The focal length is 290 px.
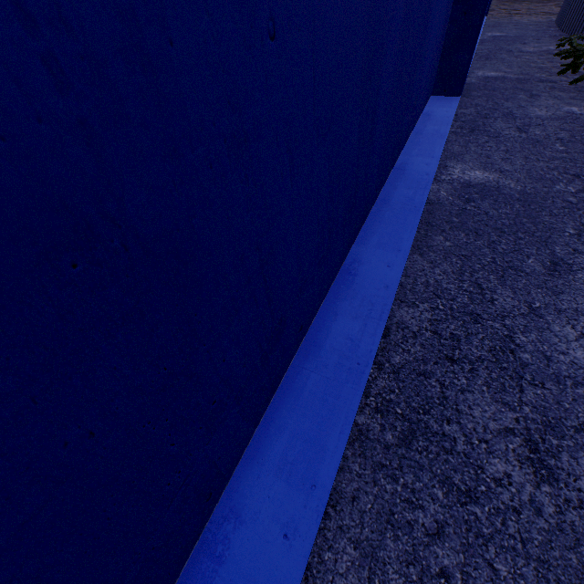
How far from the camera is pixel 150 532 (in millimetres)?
1006

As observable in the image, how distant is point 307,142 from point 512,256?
2.29 metres

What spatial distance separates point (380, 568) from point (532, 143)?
507cm

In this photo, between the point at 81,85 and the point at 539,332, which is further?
the point at 539,332

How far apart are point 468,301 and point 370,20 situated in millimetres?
1937

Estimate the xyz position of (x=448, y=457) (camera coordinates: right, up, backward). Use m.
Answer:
(0.85, -0.90, -1.59)

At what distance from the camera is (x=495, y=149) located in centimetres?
394

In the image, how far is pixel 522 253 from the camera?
2.58 meters

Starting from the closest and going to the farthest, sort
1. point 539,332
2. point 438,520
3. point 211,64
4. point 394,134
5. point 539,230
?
1. point 211,64
2. point 438,520
3. point 539,332
4. point 539,230
5. point 394,134

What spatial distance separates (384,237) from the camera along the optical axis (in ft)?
9.21

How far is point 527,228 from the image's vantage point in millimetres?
2797

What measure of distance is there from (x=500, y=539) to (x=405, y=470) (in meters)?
0.46

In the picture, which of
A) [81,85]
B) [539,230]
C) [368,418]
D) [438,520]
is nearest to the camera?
[81,85]

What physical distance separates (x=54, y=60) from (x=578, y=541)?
239 centimetres

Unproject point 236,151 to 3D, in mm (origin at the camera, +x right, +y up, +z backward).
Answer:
(-163, 417, -864)

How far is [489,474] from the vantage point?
152cm

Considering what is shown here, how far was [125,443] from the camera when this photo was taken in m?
0.78

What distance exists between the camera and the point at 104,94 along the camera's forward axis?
1.66 ft

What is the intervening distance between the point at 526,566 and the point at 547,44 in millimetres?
11423

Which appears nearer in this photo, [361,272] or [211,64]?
[211,64]

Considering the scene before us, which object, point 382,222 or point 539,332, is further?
point 382,222

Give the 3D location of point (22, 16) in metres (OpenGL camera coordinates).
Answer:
(-0.36, 0.37, -0.39)

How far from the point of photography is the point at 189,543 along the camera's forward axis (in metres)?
1.32
